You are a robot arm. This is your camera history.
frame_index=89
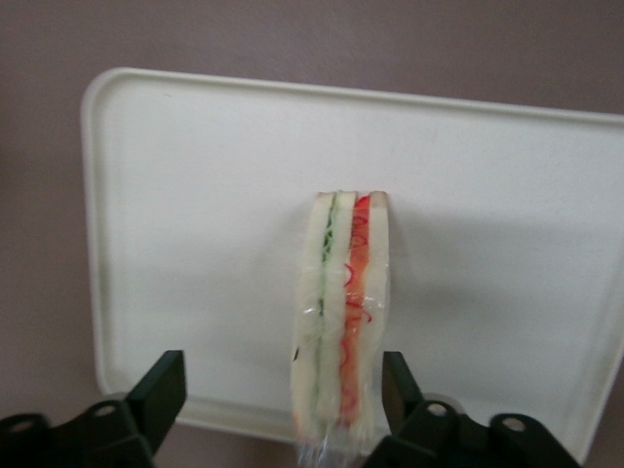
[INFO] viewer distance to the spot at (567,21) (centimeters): 21.9
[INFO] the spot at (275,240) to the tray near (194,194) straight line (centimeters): 6.7
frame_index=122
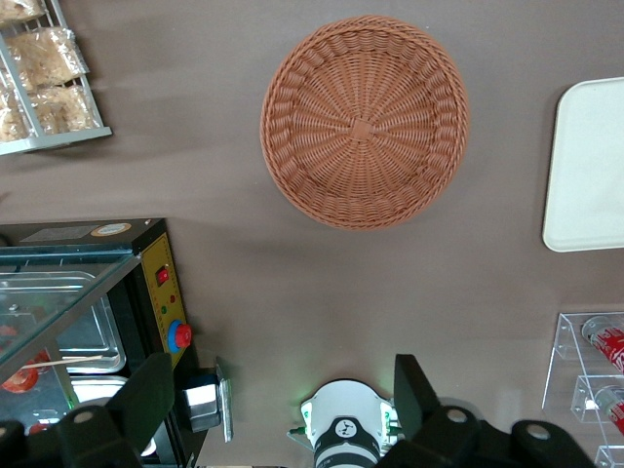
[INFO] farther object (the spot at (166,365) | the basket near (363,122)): basket near (363,122)
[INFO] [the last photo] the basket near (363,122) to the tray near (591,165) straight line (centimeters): 36.0
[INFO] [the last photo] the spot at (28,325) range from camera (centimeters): 41.0
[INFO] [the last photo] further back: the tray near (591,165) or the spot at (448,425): tray near (591,165)
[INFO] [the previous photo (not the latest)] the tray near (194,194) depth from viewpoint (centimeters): 27.1
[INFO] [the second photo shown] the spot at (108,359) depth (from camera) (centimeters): 64.4
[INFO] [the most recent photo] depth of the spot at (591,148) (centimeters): 57.1
